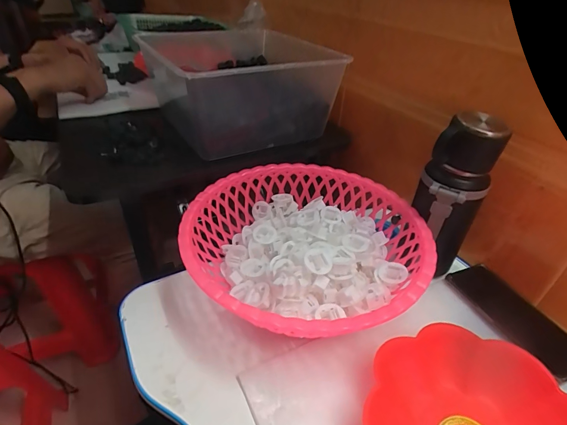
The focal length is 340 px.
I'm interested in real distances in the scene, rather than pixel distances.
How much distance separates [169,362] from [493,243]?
466 mm

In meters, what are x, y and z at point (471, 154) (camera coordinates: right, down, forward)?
(0.225, -0.070, 0.405)

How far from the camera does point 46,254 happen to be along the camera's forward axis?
74.1 centimetres

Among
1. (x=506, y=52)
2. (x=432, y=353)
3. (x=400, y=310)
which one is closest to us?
(x=400, y=310)

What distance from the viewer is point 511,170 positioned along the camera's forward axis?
1.461ft

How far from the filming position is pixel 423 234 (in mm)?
431

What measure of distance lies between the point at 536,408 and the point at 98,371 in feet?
3.381

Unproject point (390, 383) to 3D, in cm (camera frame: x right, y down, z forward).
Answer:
(10.6, 16.9, 33.4)

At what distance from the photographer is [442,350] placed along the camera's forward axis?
0.366 meters

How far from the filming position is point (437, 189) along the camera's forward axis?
16.53 inches

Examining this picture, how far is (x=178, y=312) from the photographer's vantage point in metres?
0.433

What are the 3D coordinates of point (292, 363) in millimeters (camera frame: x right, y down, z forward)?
(10, 170, 381)

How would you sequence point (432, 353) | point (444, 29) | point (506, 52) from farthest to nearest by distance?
point (444, 29) > point (506, 52) > point (432, 353)

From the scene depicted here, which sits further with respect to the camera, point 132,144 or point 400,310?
point 132,144

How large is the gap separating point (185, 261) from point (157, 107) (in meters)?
0.450

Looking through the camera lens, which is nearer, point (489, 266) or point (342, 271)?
point (342, 271)

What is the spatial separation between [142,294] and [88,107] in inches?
16.81

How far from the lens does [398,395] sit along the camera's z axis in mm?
331

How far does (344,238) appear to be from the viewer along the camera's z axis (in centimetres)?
43.7

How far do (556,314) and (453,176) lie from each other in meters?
0.227

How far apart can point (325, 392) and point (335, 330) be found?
89 mm

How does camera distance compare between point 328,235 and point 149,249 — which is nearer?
point 328,235

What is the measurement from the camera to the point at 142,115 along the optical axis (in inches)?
26.69
